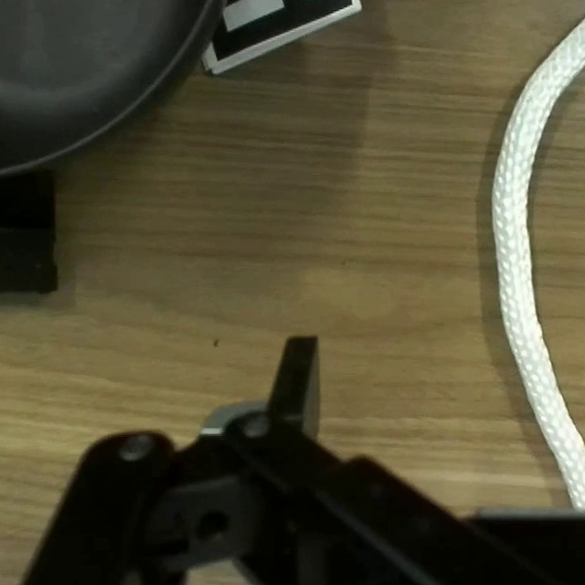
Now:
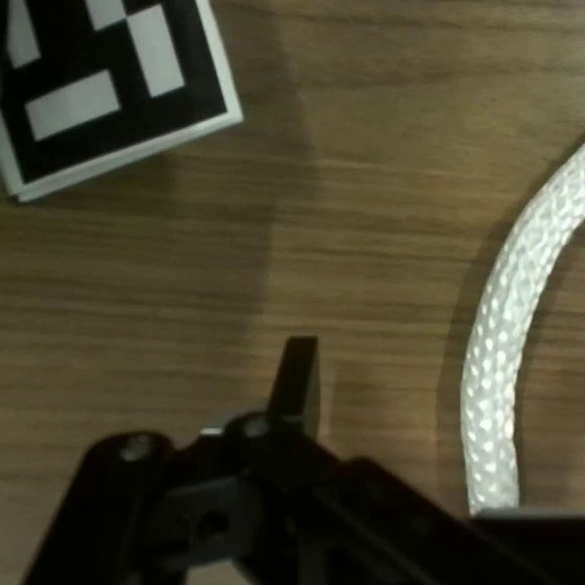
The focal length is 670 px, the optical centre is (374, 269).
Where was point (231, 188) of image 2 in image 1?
[343, 65]
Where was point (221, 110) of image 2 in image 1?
[348, 3]
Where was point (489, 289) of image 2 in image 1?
[508, 126]
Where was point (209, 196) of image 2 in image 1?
[329, 70]
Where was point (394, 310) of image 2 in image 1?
[447, 145]
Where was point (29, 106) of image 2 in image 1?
[225, 10]
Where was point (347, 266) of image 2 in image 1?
[416, 116]
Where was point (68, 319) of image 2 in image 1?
[240, 150]
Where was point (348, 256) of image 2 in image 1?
[417, 109]
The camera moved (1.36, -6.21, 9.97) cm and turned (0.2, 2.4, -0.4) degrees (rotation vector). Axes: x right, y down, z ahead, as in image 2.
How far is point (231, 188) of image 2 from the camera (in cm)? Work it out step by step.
Same point in image 1: (343, 65)
Lens distortion: small
Corrected for the turn = (343, 65) rotated by (-0.2, -2.4, 0.4) degrees = (316, 67)
Shift in y = 67 − 188 = -121 px
Pixels from centre = 67 − 269 = -202 px
Depth = (focal length × move down − pixels from centre × move ahead) / shift = (670 × (-6.21) − (-202) × 9.97) / (-121) = (-4160.7 − (-2013.94)) / (-121) = -2146.76 / (-121) = 17.7 cm
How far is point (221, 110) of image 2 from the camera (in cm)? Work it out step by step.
Same point in image 1: (348, 3)
Lens distortion: small
Corrected for the turn = (348, 3) rotated by (-0.2, -2.4, 0.4) degrees = (322, 5)
Shift in y = 5 − 110 = -105 px
Pixels from centre = 5 − 269 = -264 px
Depth = (focal length × move down − pixels from centre × move ahead) / shift = (670 × (-6.21) − (-264) × 9.97) / (-105) = (-4160.7 − (-2632.08)) / (-105) = -1528.62 / (-105) = 14.6 cm
